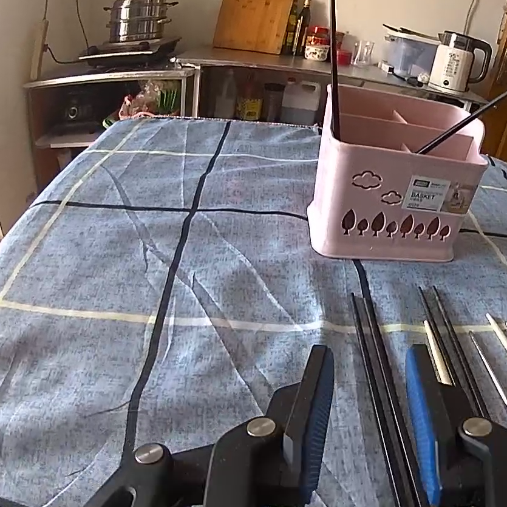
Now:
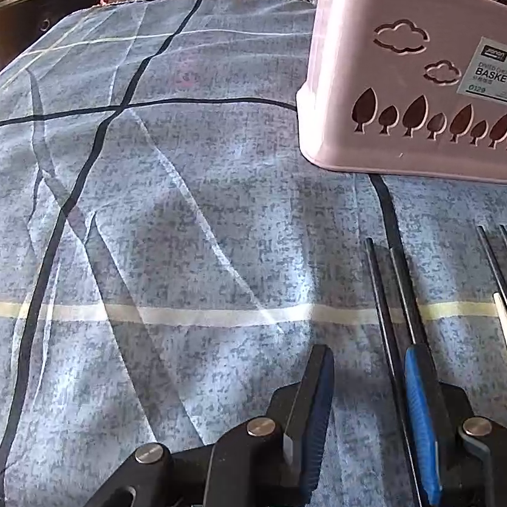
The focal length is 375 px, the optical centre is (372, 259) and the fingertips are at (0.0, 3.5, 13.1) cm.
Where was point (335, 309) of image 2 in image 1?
[334, 325]
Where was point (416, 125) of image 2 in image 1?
[379, 229]
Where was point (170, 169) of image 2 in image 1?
[237, 253]
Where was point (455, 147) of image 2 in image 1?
[405, 241]
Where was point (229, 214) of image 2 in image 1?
[274, 279]
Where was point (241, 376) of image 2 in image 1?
[286, 351]
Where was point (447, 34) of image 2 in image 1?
[392, 176]
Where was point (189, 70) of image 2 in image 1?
[235, 188]
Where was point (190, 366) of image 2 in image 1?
[258, 348]
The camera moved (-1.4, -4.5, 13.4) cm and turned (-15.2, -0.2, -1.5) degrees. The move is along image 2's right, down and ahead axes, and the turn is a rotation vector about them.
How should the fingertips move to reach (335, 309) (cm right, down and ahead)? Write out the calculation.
In image 1: (334, 325)
Lens distortion: small
With the camera's turn undone = (334, 325) rotated by (15.2, 0.2, 1.5) degrees = (335, 224)
Parallax in y = 224 - 309 = -85 px
Pixels from centre = 224 - 259 = -35 px
Depth = (focal length * move down - pixels from centre * move ahead) / parallax = (375 * (-4.5) - (-35) * 13.4) / (-85) = (-1687.5 - (-469)) / (-85) = -1218.5 / (-85) = 14.3 cm
Right of the camera = (x - centre x) * depth / focal length = (335 - 372) * 14.3 / 375 = -1.4 cm
Down from the camera = (y - centre y) * depth / focal length = (309 - 259) * 14.3 / 375 = 1.9 cm
Offset = (right, down, depth) - fingertips = (-1.4, 1.9, 14.3) - (0.0, 3.5, 13.1) = (-1.4, -1.6, 1.2) cm
Between the fingers? no
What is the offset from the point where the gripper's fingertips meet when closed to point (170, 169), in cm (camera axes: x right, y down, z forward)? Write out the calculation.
In image 1: (237, 253)
Lens distortion: too large to triangulate
Depth ≈ 16.5 cm
Right of the camera ≈ -10.2 cm
Down from the camera ≈ -4.5 cm
Offset = (right, down, depth) - fingertips = (-10.2, -4.5, 16.5) - (0.0, 3.5, 13.1) = (-10.2, -8.0, 3.4) cm
Between the fingers? no
